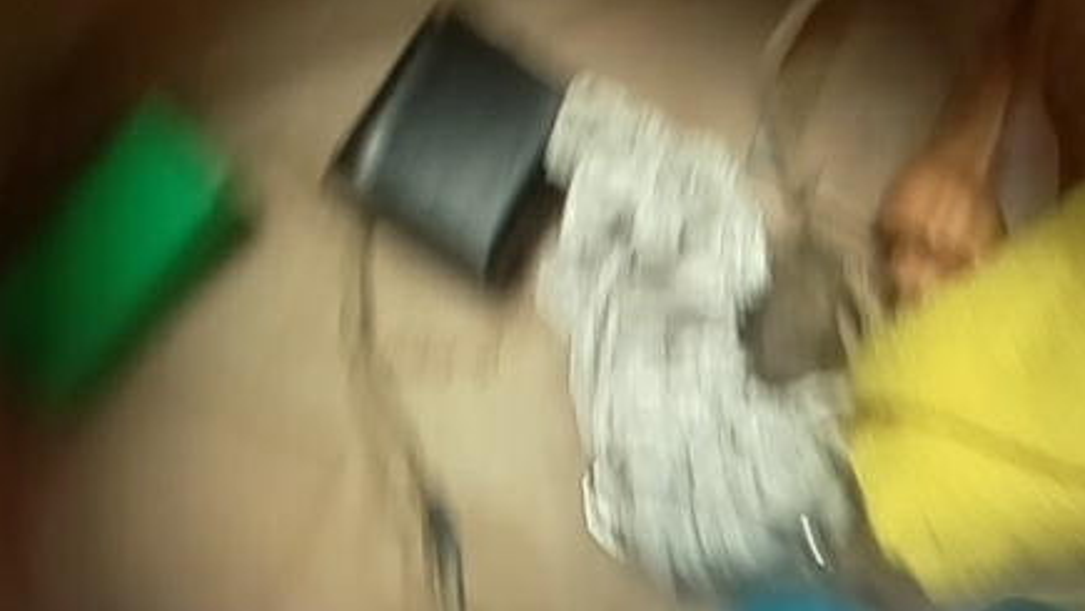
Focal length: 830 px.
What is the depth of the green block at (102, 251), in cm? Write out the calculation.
Actual span ≈ 3.6 cm
Opposite edges: (55, 210), (171, 313)
Span in the image = sqrt((171 - 55)^2 + (313 - 210)^2) = 155 px
Depth = focal length * actual span / span in the image = 830 * 3.6 / 155 = 19.3 cm
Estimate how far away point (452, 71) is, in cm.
18.3
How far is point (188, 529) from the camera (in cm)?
18.8
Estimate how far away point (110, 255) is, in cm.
18.6
